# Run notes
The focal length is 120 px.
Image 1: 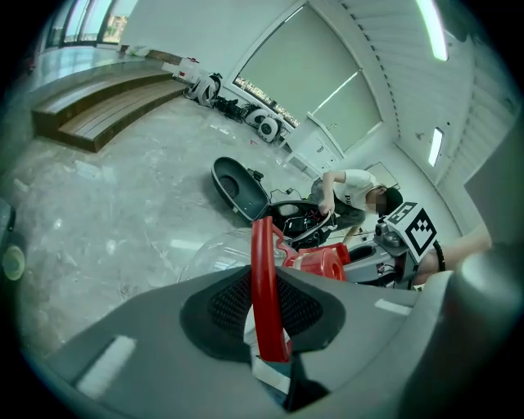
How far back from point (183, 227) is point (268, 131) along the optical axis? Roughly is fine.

1.2m.

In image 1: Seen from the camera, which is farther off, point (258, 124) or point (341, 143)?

Point (341, 143).

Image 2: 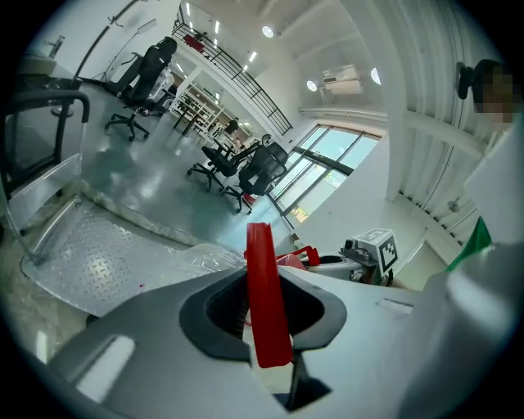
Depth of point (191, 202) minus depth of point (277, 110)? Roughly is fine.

-3.9m.

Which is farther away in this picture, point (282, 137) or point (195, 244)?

Point (282, 137).

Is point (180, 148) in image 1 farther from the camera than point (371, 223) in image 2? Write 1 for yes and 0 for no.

0

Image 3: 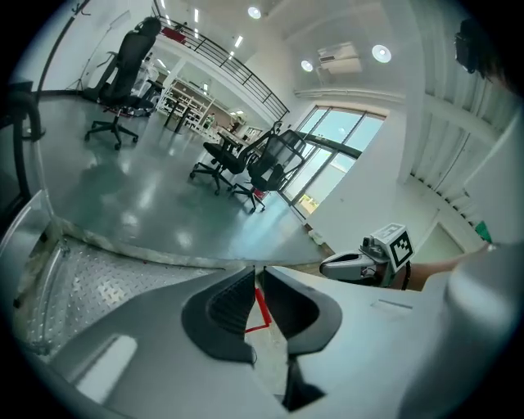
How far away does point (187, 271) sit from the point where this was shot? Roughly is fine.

0.6m.

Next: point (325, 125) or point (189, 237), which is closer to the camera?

Point (189, 237).

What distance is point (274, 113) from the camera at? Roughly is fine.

5.1m.

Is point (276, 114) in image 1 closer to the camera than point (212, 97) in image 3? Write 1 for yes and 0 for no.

1

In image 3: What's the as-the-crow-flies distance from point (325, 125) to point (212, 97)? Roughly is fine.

5.0m.

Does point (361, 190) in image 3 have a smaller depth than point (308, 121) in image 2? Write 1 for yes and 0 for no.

1

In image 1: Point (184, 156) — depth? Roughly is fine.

0.7m.

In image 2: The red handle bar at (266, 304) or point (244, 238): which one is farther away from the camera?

Point (244, 238).

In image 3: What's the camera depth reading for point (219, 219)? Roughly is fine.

1.1m.

